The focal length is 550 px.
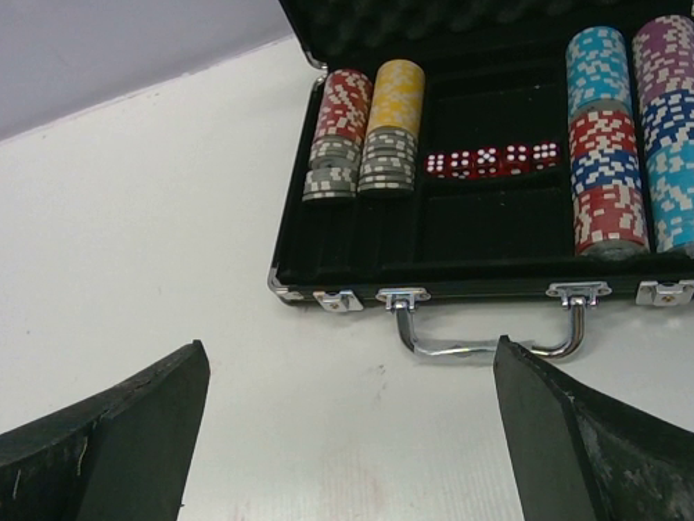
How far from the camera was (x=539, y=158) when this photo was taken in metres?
0.362

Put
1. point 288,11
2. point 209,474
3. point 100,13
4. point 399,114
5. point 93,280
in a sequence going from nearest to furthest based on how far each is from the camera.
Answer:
point 209,474
point 399,114
point 288,11
point 93,280
point 100,13

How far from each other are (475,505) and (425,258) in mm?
160

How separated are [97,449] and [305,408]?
275 mm

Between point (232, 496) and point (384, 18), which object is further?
point (384, 18)

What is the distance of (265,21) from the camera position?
1.874 ft

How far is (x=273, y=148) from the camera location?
497mm

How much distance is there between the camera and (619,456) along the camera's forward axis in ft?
0.245

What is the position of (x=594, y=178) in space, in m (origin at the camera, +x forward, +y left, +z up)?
(0.317, -0.147, 0.049)

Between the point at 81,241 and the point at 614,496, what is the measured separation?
21.22 inches

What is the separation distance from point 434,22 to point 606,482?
408 mm

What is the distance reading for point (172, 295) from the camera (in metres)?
0.450

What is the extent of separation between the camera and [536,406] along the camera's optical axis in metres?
0.111

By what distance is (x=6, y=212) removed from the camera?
0.595 metres

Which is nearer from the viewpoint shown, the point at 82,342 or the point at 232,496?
the point at 232,496

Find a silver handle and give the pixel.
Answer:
(486, 347)

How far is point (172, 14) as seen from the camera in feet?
1.835

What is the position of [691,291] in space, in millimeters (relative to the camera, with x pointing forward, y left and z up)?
(284, -187, -17)
